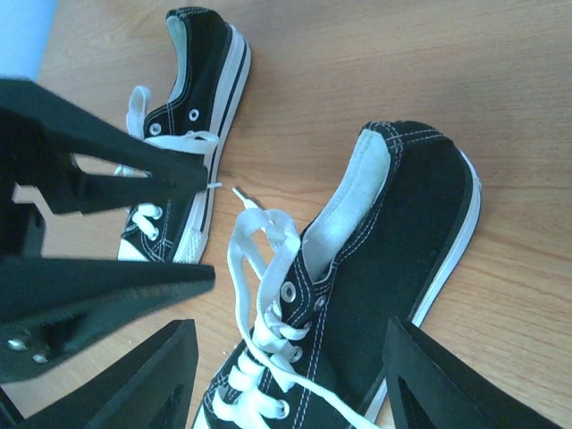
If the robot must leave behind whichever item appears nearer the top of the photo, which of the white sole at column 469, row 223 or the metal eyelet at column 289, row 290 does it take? The metal eyelet.
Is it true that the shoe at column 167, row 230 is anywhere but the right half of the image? Yes.
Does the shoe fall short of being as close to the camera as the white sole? Yes.
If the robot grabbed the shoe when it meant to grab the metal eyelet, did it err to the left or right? Left.
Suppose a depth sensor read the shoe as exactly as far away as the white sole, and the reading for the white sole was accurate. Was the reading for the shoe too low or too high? Too low.
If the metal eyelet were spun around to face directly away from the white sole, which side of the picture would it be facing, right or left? Left.
